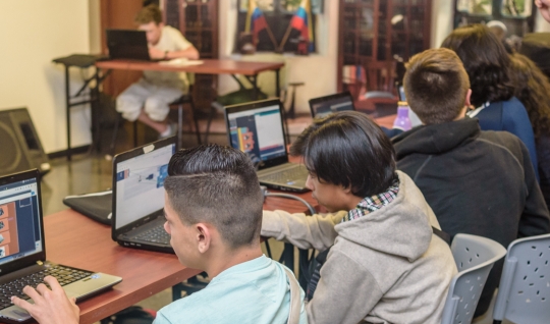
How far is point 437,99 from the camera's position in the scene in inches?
98.8

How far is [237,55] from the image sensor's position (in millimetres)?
6978

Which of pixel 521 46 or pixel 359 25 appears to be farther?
pixel 359 25

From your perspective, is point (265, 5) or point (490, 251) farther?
point (265, 5)

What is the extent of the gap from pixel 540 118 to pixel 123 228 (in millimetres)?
1861

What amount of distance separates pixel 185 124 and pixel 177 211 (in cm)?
577

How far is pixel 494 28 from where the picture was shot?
19.5 feet

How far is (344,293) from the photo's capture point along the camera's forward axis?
1.94m

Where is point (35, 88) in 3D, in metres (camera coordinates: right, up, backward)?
(-1.96, 0.60, -6.63)

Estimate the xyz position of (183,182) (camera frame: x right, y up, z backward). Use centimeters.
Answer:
(-17, -4, -154)

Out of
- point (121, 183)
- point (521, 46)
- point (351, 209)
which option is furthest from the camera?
point (521, 46)

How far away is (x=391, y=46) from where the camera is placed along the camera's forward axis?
21.1ft

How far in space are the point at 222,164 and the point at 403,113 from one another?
2.39m

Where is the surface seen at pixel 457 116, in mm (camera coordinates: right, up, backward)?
(570, 141, -2540)

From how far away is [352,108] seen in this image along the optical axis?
409 centimetres

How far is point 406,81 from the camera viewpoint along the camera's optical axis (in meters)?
2.60

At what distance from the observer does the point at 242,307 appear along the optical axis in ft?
4.82

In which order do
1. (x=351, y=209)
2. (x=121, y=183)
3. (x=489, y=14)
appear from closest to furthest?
(x=351, y=209) < (x=121, y=183) < (x=489, y=14)

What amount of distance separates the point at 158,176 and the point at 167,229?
1.07 meters

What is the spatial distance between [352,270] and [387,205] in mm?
174

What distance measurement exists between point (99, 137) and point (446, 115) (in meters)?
5.22

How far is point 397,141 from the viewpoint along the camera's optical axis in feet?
8.56

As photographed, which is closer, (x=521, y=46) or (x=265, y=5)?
(x=521, y=46)
